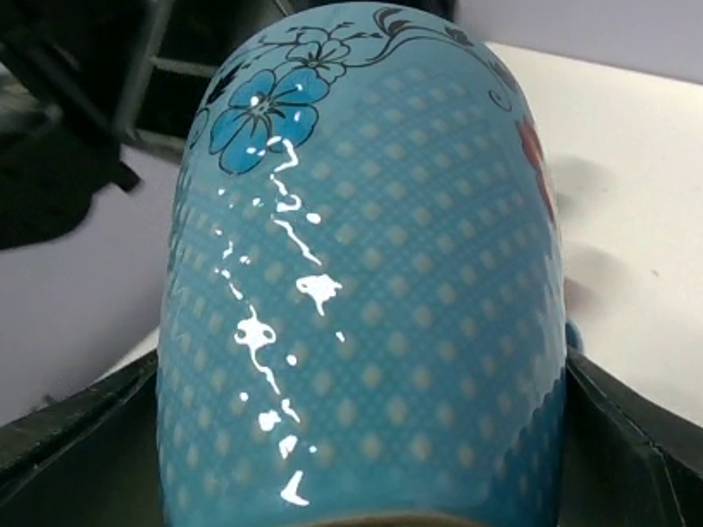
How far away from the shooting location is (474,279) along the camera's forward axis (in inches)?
3.85

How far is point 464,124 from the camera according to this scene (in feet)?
0.376

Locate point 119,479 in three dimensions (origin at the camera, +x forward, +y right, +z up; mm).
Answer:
(106, -36, -33)

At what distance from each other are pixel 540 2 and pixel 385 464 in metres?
0.807

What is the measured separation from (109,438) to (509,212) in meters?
0.071

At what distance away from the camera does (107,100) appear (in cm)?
28.3

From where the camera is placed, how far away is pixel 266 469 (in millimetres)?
85

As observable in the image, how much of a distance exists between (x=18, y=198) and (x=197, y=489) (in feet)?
0.802

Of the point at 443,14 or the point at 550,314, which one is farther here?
the point at 443,14

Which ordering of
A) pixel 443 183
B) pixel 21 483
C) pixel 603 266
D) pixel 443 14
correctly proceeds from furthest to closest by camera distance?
pixel 603 266, pixel 443 14, pixel 443 183, pixel 21 483

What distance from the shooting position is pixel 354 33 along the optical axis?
12.6 centimetres

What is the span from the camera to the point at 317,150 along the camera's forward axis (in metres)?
0.106

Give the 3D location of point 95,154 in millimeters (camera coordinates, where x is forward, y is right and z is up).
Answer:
(290, -107, 46)

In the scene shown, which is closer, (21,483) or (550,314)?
(21,483)

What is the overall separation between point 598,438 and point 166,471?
0.064m

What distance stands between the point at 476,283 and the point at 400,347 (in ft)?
0.054

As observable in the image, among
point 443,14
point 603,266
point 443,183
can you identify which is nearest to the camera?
point 443,183

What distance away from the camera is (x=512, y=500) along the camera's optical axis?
0.089 metres

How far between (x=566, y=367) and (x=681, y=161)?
0.581 metres

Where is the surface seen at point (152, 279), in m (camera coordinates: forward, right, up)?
(0.819, -0.236, -0.020)

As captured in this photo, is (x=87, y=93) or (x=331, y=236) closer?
(x=331, y=236)

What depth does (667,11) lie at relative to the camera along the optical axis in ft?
2.137

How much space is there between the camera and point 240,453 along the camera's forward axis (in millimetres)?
87
